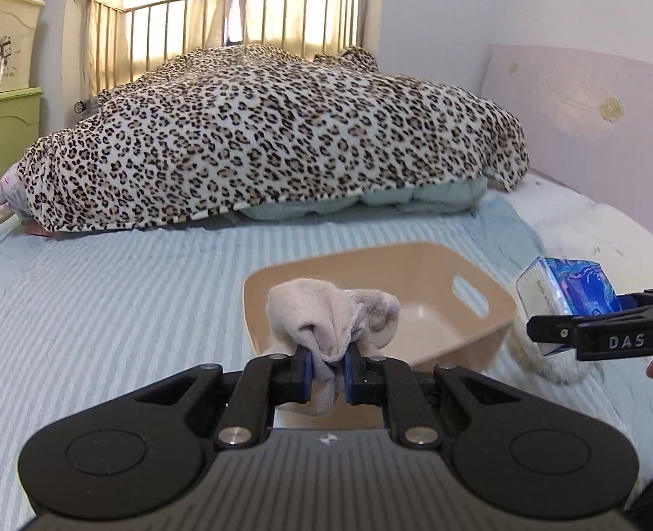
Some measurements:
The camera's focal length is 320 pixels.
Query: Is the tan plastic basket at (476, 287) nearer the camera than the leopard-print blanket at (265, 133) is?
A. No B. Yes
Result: B
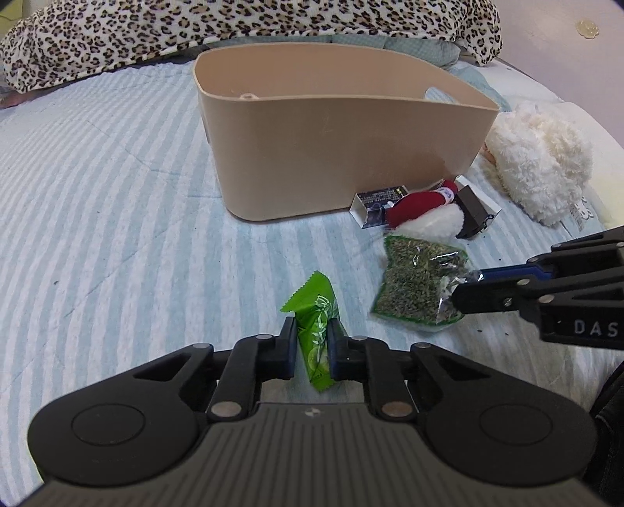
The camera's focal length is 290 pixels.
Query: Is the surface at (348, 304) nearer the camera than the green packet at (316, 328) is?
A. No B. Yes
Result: A
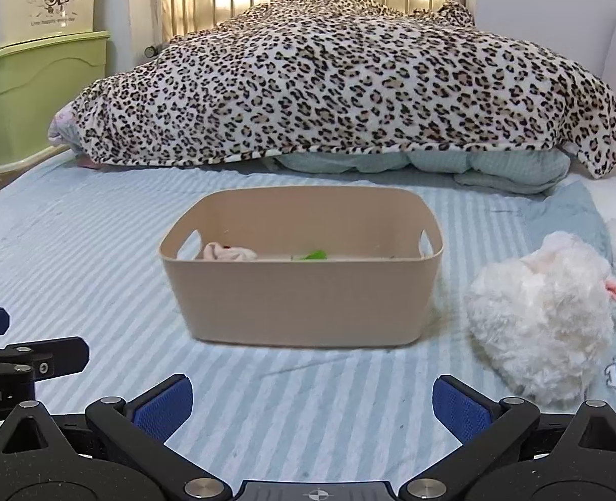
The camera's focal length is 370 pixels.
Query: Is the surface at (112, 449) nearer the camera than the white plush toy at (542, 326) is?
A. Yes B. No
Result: A
